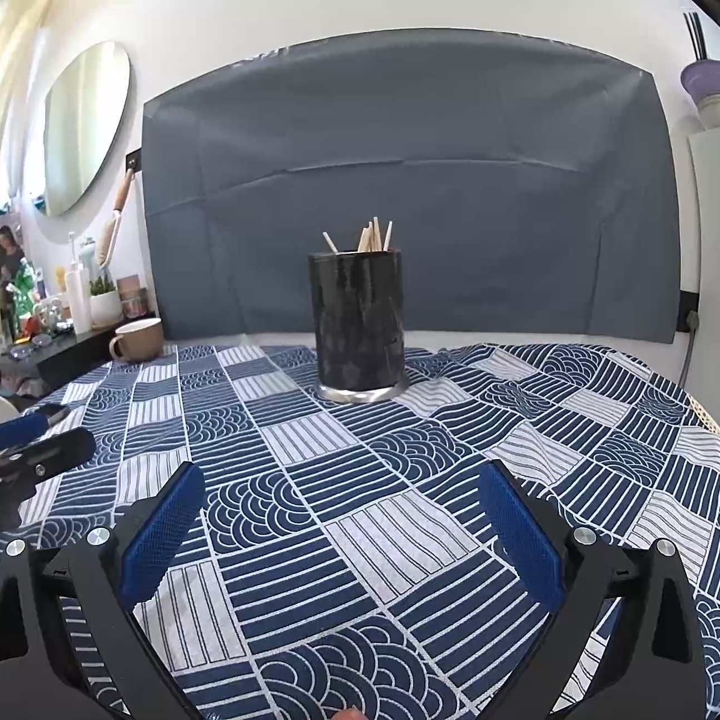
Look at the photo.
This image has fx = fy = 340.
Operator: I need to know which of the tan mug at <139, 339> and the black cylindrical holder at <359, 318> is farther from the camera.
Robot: tan mug
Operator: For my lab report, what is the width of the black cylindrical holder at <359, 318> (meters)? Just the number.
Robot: 0.100
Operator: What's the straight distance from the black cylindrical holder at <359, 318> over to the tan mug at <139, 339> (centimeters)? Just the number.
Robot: 44.8
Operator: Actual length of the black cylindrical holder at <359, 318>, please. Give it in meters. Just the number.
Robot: 0.162
